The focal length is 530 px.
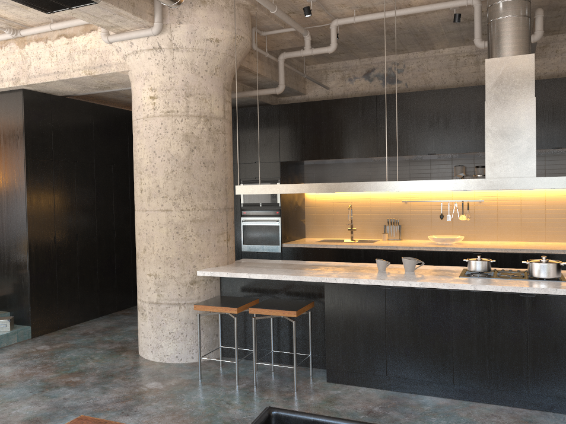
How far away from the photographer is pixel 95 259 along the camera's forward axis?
733cm

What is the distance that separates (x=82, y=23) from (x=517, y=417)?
546cm

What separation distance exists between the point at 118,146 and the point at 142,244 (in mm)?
2841

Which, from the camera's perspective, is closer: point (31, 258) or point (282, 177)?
point (31, 258)

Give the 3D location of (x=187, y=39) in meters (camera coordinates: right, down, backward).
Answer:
(-0.93, -1.68, -5.09)

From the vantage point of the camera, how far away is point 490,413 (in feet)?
13.2

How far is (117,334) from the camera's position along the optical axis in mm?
6468

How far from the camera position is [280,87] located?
6.40 meters

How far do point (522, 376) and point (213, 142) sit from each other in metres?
3.50

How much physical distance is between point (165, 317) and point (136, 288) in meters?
3.01

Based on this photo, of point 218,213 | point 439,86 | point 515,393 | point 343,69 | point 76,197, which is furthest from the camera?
point 343,69

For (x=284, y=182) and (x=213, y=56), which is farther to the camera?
(x=284, y=182)

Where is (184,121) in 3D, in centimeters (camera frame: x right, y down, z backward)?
(-99, -91, -527)

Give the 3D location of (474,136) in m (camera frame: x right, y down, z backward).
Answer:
(2.44, -0.96, -6.73)

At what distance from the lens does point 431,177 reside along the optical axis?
7942 millimetres

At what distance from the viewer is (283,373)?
16.3 ft

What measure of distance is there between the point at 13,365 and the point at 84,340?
0.99 meters

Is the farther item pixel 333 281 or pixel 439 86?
pixel 439 86

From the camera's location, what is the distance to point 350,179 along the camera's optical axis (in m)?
8.43

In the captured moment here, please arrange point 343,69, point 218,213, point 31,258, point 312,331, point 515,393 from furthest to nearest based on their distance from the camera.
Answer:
point 343,69 > point 31,258 > point 218,213 > point 312,331 > point 515,393

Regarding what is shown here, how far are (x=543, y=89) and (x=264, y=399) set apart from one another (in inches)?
194

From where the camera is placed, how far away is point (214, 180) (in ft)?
17.8

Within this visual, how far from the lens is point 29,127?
632 cm
